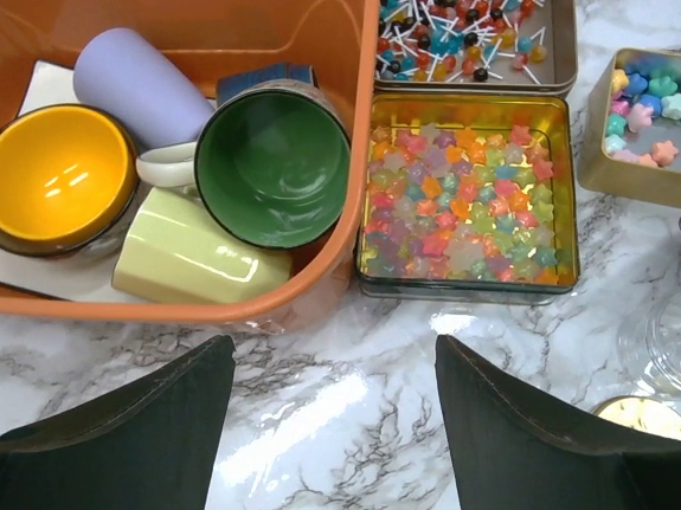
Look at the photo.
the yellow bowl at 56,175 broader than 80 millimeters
yes
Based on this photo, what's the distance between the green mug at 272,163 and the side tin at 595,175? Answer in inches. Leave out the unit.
10.9
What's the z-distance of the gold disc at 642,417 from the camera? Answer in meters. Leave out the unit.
0.353
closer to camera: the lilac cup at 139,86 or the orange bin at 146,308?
orange bin
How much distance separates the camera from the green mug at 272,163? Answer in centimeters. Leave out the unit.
38.6
